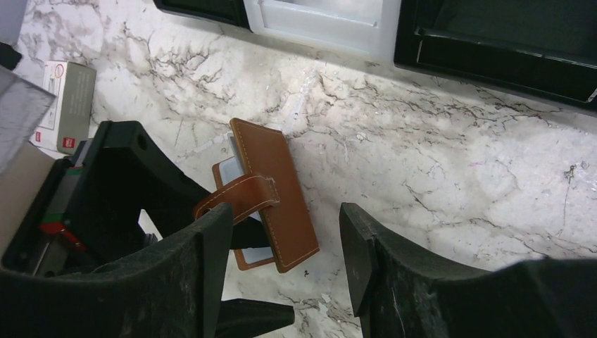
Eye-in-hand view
### How far is the card holder at (264,193) from my fingertips? In centimetres, please. Format: JSON
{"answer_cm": 3}

